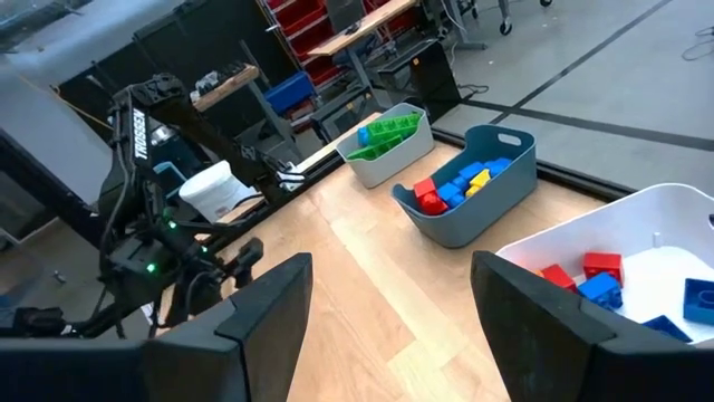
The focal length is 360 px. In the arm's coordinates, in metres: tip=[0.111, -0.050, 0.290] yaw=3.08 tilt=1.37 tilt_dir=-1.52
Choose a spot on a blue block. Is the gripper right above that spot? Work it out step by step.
Blue block: pixel (600, 290)
Where the gripper would land: below the picture
Error right in the picture ≈ 0.102 m
Error up in the picture ≈ 0.160 m
Picture right, in the arm's axes = (cos(yaw), sin(yaw)) = (cos(3.08), sin(3.08)) = (-0.998, 0.062)
Picture up, in the arm's axes = (-sin(yaw), cos(yaw)) = (-0.062, -0.998)
Move = error right × picture right + error up × picture up = 0.102 × (-0.998, 0.062) + 0.160 × (-0.062, -0.998) = (-0.112, -0.153) m
Target = tip + move = (0.111, -0.050) + (-0.112, -0.153) = (-0.001, -0.203) m
Length of the move = √((-0.112)² + (-0.153)²) = 0.190 m
Lined up (within 0.02 m)? 0.190 ≥ 0.02, so no
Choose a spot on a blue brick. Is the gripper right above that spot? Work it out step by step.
Blue brick: pixel (697, 288)
Where the gripper would land: below the picture
Error right in the picture ≈ 0.172 m
Error up in the picture ≈ 0.143 m
Picture right, in the arm's axes = (cos(yaw), sin(yaw)) = (cos(3.08), sin(3.08)) = (-0.998, 0.062)
Picture up, in the arm's axes = (-sin(yaw), cos(yaw)) = (-0.062, -0.998)
Move = error right × picture right + error up × picture up = 0.172 × (-0.998, 0.062) + 0.143 × (-0.062, -0.998) = (-0.181, -0.132) m
Target = tip + move = (0.111, -0.050) + (-0.181, -0.132) = (-0.070, -0.182) m
Length of the move = √((-0.181)² + (-0.132)²) = 0.224 m
Lined up (within 0.02 m)? 0.224 ≥ 0.02, so no
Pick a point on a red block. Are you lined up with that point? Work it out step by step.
Red block: pixel (598, 261)
Where the gripper would land: below the picture
Error right in the picture ≈ 0.118 m
Error up in the picture ≈ 0.195 m
Picture right, in the arm's axes = (cos(yaw), sin(yaw)) = (cos(3.08), sin(3.08)) = (-0.998, 0.062)
Picture up, in the arm's axes = (-sin(yaw), cos(yaw)) = (-0.062, -0.998)
Move = error right × picture right + error up × picture up = 0.118 × (-0.998, 0.062) + 0.195 × (-0.062, -0.998) = (-0.130, -0.187) m
Target = tip + move = (0.111, -0.050) + (-0.130, -0.187) = (-0.019, -0.237) m
Length of the move = √((-0.130)² + (-0.187)²) = 0.228 m
Lined up (within 0.02 m)? 0.228 ≥ 0.02, so no
